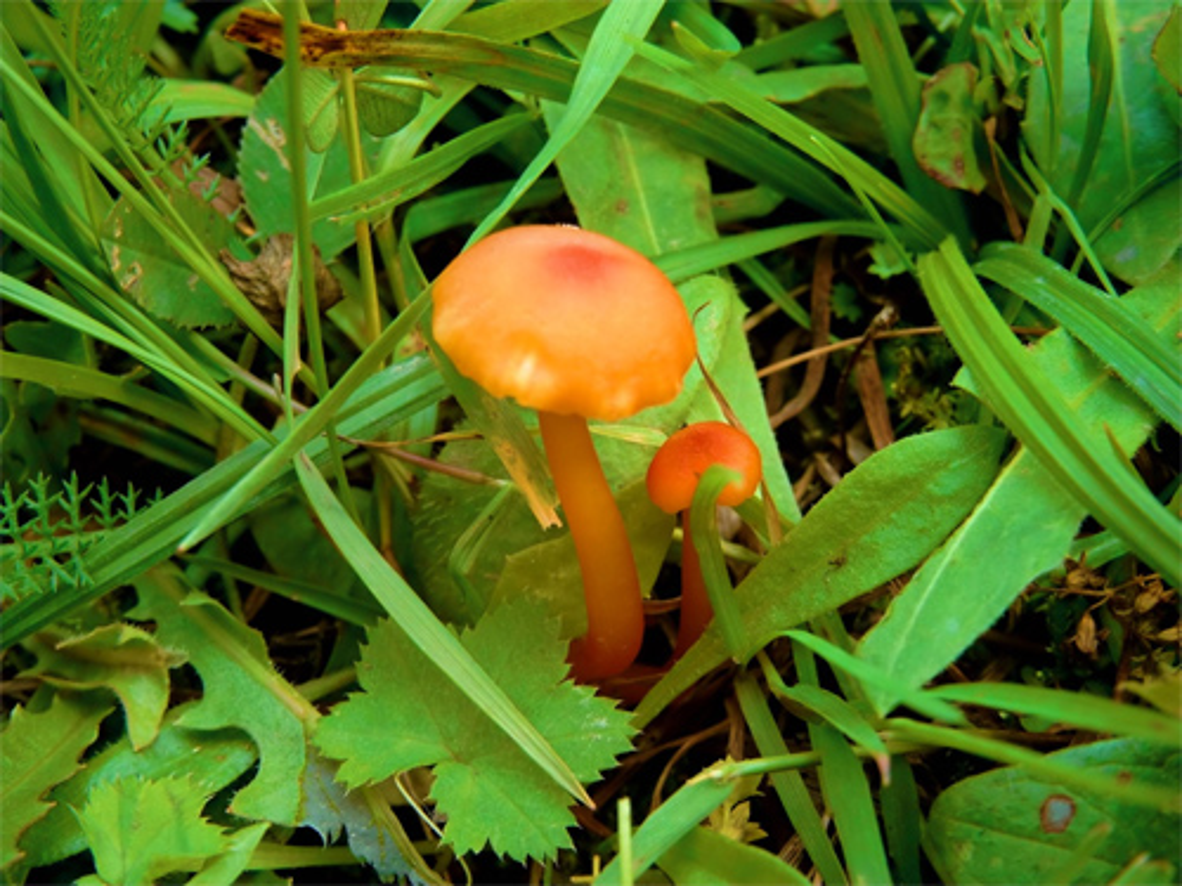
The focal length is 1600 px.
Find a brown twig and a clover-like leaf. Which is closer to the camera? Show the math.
Brown twig: pixel (887, 334), depth: about 21.3 cm
Clover-like leaf: pixel (469, 738), depth: about 18.0 cm
Compare the depths: 18.0 < 21.3
Closer to the camera: clover-like leaf
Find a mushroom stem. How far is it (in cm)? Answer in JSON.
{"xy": [594, 551], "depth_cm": 18.0}
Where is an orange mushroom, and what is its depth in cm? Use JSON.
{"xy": [570, 374], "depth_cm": 15.7}
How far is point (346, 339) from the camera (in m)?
0.226
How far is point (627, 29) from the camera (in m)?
0.189
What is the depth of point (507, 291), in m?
0.160
